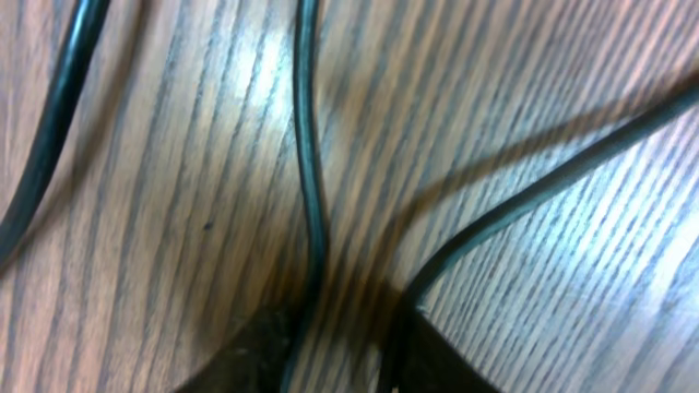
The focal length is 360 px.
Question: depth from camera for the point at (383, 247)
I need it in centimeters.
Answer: 9.1

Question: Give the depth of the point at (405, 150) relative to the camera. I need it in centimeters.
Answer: 8.4

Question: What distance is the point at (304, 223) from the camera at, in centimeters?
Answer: 9.0

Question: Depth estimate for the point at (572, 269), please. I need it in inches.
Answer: 3.5

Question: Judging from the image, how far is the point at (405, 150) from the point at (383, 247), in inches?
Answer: 1.0

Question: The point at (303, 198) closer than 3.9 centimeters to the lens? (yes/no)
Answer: No

